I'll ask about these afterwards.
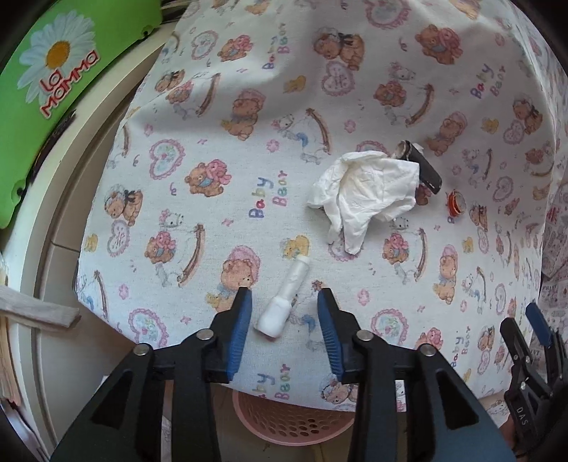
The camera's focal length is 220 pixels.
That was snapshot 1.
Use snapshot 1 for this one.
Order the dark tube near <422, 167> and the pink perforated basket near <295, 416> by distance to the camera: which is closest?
dark tube
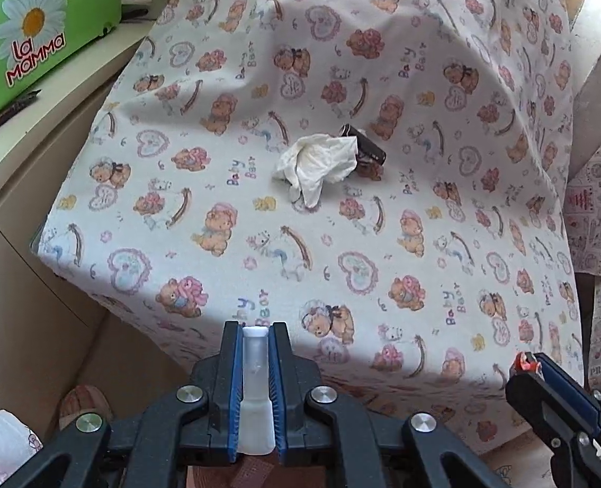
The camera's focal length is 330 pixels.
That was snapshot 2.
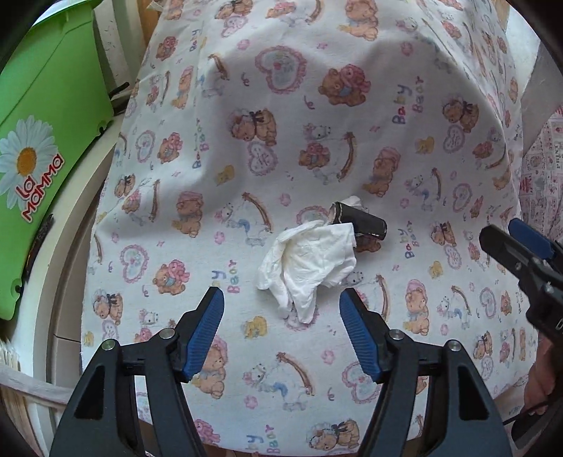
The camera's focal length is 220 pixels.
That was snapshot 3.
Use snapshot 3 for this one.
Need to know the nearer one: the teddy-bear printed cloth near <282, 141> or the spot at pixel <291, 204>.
teddy-bear printed cloth near <282, 141>
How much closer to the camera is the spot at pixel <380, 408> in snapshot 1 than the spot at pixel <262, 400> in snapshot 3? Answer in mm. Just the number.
74
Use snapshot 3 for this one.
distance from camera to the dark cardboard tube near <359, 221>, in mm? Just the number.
142
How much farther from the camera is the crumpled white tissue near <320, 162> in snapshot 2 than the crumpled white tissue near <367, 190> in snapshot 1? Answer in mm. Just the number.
142
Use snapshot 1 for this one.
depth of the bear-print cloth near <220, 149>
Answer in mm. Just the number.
150
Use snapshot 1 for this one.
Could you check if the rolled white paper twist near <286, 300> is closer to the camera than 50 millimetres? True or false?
False
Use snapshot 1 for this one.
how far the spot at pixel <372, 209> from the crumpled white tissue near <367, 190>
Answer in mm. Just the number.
12
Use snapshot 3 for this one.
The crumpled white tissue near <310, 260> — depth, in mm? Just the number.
144
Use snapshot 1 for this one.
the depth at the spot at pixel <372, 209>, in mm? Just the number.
128
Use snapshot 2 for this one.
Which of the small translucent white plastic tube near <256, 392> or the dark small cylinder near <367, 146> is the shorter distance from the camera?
small translucent white plastic tube
